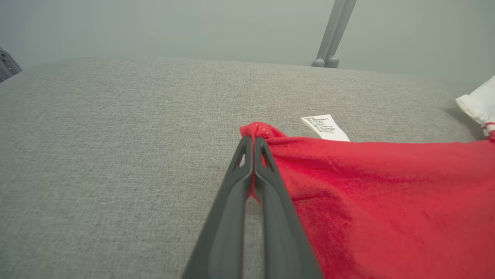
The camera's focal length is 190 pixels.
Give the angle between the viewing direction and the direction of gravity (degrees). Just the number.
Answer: 42
